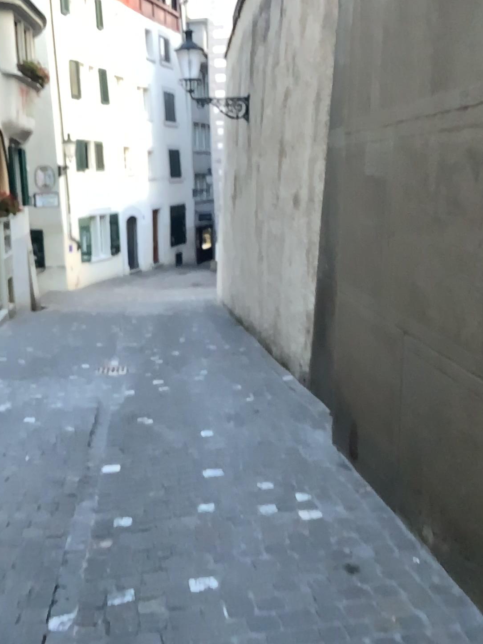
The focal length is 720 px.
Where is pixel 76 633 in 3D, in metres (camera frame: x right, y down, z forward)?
(-0.55, 1.04, 2.40)

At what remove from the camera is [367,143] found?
360 centimetres

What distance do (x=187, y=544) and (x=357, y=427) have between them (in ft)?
4.23

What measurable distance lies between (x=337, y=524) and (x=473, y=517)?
0.86 m

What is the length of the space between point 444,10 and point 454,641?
7.09 ft

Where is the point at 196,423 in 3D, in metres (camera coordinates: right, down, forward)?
(-0.30, 0.69, 4.88)

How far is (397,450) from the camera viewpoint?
10.8 feet

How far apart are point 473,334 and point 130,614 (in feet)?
5.01

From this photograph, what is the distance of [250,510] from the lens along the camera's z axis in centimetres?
342

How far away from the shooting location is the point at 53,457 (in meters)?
4.30

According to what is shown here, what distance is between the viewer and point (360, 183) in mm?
3749

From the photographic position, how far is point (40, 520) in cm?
336

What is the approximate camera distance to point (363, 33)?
11.9 feet

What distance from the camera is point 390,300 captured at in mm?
3332

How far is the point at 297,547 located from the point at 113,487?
1.21 m

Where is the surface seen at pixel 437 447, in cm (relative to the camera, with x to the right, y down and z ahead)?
(75, 48, 282)

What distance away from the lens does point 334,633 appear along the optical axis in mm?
2333
